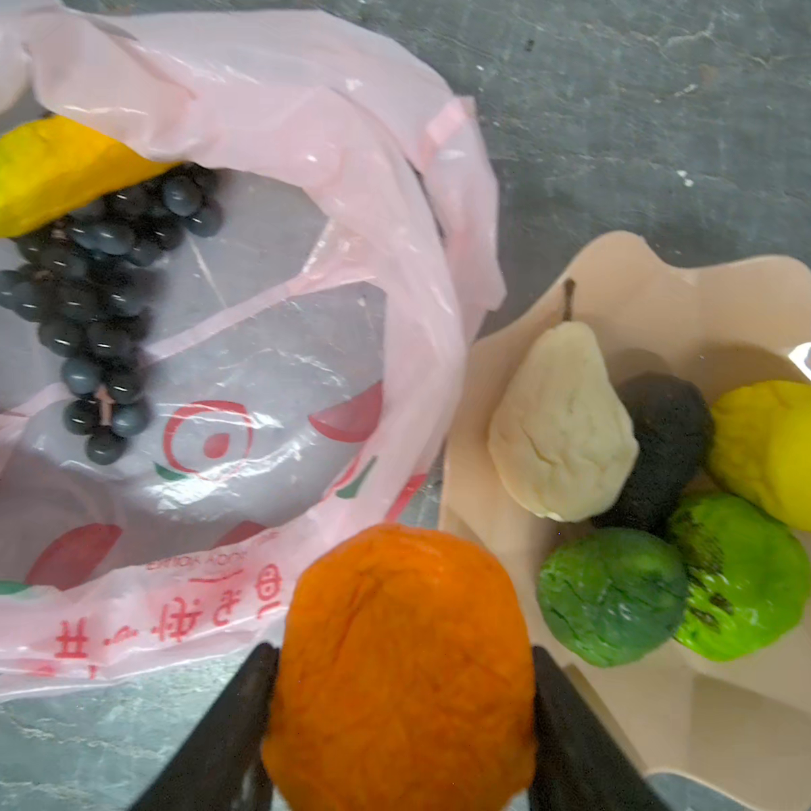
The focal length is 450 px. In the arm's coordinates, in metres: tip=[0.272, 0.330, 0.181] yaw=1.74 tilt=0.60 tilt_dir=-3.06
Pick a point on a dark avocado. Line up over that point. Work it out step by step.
Dark avocado: at (668, 435)
Where the gripper would land: (399, 664)
Error right in the image ≈ 0.141 m
Error up in the image ≈ 0.054 m
Image right, in the arm's axes = (cos(yaw), sin(yaw)) = (cos(1.74), sin(1.74)) = (-0.168, 0.986)
Image up, in the arm's axes = (-sin(yaw), cos(yaw)) = (-0.986, -0.168)
Move = error right × image right + error up × image up = 0.141 × (-0.168, 0.986) + 0.054 × (-0.986, -0.168) = (-0.077, 0.130) m
Target = tip + move = (0.272, 0.330) + (-0.077, 0.130) = (0.195, 0.460) m
Length of the move = √((-0.077)² + 0.130²) = 0.151 m
Already lined up (within 0.02 m)? 0.151 ≥ 0.02, so no
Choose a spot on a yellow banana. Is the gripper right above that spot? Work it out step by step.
Yellow banana: at (44, 175)
Where the gripper would land: (399, 664)
Error right in the image ≈ -0.129 m
Error up in the image ≈ 0.141 m
Image right, in the arm's axes = (cos(yaw), sin(yaw)) = (cos(1.74), sin(1.74)) = (-0.168, 0.986)
Image up, in the arm's axes = (-sin(yaw), cos(yaw)) = (-0.986, -0.168)
Move = error right × image right + error up × image up = -0.129 × (-0.168, 0.986) + 0.141 × (-0.986, -0.168) = (-0.117, -0.151) m
Target = tip + move = (0.272, 0.330) + (-0.117, -0.151) = (0.155, 0.179) m
Length of the move = √((-0.117)² + (-0.151)²) = 0.191 m
Lined up (within 0.02 m)? 0.191 ≥ 0.02, so no
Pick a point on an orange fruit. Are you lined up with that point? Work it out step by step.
Orange fruit: at (401, 596)
Where the gripper would land: (399, 664)
Error right in the image ≈ -0.001 m
Error up in the image ≈ 0.017 m
Image right, in the arm's axes = (cos(yaw), sin(yaw)) = (cos(1.74), sin(1.74)) = (-0.168, 0.986)
Image up, in the arm's axes = (-sin(yaw), cos(yaw)) = (-0.986, -0.168)
Move = error right × image right + error up × image up = -0.001 × (-0.168, 0.986) + 0.017 × (-0.986, -0.168) = (-0.017, -0.004) m
Target = tip + move = (0.272, 0.330) + (-0.017, -0.004) = (0.255, 0.326) m
Length of the move = √((-0.017)² + (-0.004)²) = 0.017 m
Lined up (within 0.02 m)? 0.017 < 0.02, so yes
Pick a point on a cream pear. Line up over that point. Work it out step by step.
Cream pear: at (563, 435)
Where the gripper would land: (399, 664)
Error right in the image ≈ 0.078 m
Error up in the image ≈ 0.052 m
Image right, in the arm's axes = (cos(yaw), sin(yaw)) = (cos(1.74), sin(1.74)) = (-0.168, 0.986)
Image up, in the arm's axes = (-sin(yaw), cos(yaw)) = (-0.986, -0.168)
Move = error right × image right + error up × image up = 0.078 × (-0.168, 0.986) + 0.052 × (-0.986, -0.168) = (-0.064, 0.068) m
Target = tip + move = (0.272, 0.330) + (-0.064, 0.068) = (0.208, 0.398) m
Length of the move = √((-0.064)² + 0.068²) = 0.093 m
Already lined up (within 0.02 m)? 0.093 ≥ 0.02, so no
